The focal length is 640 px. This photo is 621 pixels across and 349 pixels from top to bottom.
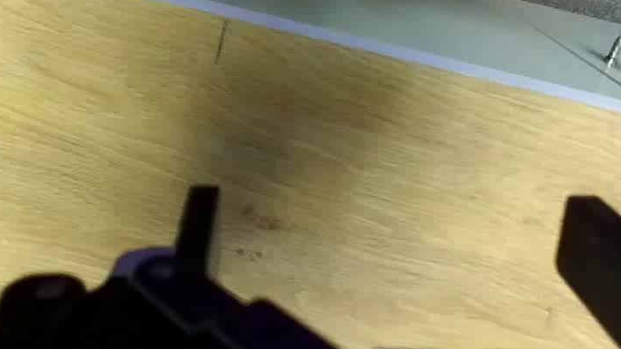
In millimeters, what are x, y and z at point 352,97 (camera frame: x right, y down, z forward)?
(24, -45, 371)

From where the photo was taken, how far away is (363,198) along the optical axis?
0.395 m

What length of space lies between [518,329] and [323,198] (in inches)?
6.12

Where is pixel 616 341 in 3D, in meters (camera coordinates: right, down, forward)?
(0.064, 0.035, 0.141)

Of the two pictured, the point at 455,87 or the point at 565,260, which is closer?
the point at 565,260

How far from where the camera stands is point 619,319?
0.140m

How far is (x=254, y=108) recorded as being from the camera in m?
0.374

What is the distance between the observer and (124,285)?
11.4cm

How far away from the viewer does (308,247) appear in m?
0.409

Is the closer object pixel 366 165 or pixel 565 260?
pixel 565 260

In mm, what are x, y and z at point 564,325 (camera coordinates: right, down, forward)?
(161, 97, 426)

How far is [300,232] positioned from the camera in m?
0.405

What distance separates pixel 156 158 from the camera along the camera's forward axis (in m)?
0.387

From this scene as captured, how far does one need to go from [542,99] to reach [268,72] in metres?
0.155

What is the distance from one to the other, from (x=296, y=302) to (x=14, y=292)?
0.330 m

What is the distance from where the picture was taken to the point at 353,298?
423 millimetres

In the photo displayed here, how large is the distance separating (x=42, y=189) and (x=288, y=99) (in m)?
0.170

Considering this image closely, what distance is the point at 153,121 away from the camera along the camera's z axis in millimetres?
379

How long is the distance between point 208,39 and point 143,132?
7.1cm

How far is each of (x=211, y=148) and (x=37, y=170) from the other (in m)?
0.114
